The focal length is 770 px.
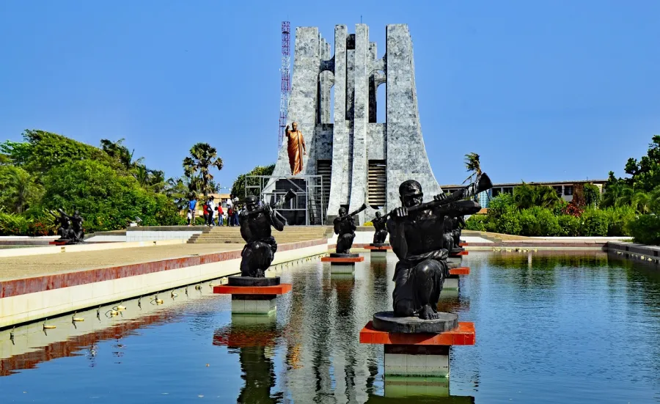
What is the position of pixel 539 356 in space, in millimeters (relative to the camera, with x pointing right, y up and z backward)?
(2126, -1572, -7855)

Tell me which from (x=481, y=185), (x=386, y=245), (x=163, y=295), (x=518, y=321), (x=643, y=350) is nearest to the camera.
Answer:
(x=481, y=185)

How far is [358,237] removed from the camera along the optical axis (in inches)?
1425

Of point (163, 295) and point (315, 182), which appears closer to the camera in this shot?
point (163, 295)

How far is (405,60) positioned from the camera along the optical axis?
151ft

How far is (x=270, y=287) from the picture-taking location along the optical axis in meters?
10.5

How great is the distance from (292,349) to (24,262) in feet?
32.1

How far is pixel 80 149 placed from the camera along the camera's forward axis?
62469mm

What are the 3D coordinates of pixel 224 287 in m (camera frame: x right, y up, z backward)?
(-1.44, -1.15, -10.50)

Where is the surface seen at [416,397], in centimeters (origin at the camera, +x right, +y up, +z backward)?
(70, -158, -625)

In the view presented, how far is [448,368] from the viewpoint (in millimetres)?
6598

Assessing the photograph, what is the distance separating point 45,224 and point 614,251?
26.7 metres

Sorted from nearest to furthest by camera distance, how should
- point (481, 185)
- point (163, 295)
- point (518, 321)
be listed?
1. point (481, 185)
2. point (518, 321)
3. point (163, 295)

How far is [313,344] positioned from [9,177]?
48.0m

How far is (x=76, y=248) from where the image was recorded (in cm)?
2338

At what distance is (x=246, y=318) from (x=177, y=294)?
142 inches

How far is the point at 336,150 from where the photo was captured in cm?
4556

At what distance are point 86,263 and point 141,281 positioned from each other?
301 cm

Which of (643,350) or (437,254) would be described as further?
(643,350)

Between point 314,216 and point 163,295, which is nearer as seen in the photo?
point 163,295

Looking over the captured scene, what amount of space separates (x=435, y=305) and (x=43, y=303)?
18.4 ft

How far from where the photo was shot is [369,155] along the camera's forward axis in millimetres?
46688

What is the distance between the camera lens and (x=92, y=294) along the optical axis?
37.1ft
